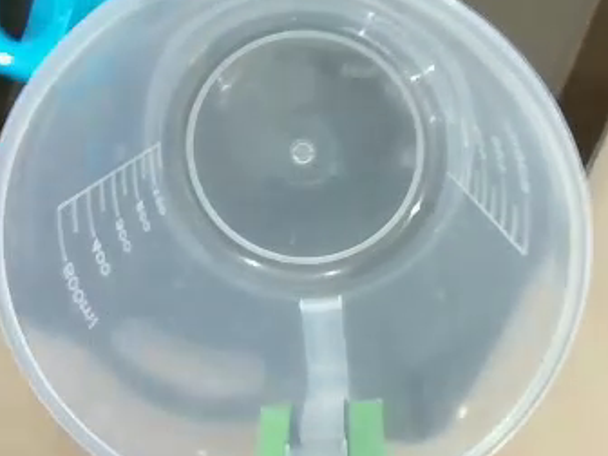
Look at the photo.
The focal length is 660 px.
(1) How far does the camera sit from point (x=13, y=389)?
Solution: It's roughly 360 millimeters from the lens.
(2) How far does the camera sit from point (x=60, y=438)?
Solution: It's roughly 372 millimeters from the lens.
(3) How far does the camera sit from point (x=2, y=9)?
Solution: It's roughly 234 millimeters from the lens.
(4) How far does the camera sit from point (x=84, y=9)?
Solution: It's roughly 246 millimeters from the lens.
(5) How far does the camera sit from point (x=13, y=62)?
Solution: It's roughly 239 millimeters from the lens.
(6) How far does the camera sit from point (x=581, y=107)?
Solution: It's roughly 289 millimeters from the lens.
